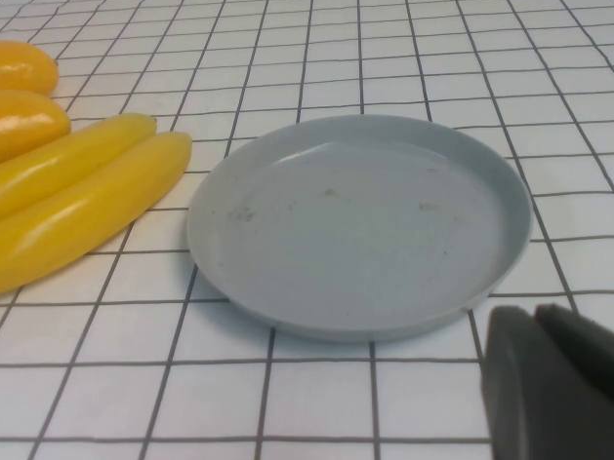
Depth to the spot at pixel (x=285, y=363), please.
Looking through the camera, the spot at pixel (x=285, y=363) is about 28.3 cm away.
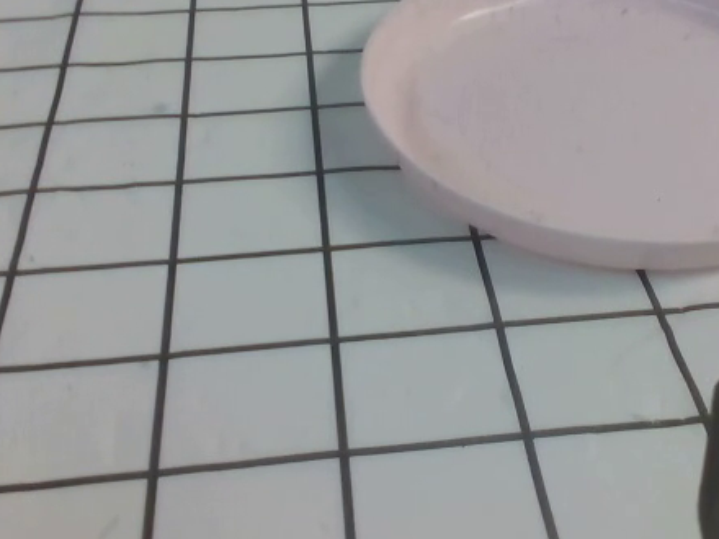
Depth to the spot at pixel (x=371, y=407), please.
Looking through the camera, the spot at pixel (x=371, y=407) is about 26.4 cm away.
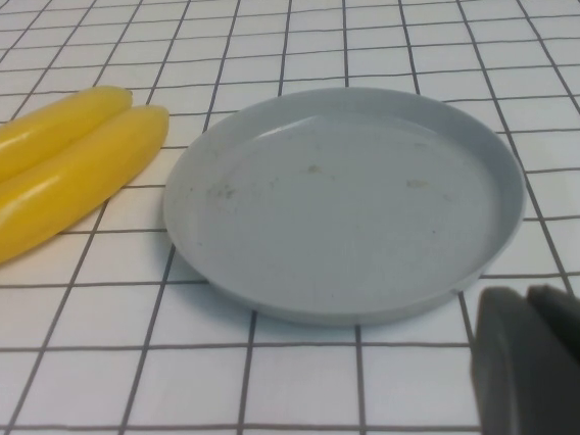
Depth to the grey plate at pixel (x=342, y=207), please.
Looking through the camera, the grey plate at pixel (x=342, y=207) is about 34.9 cm away.
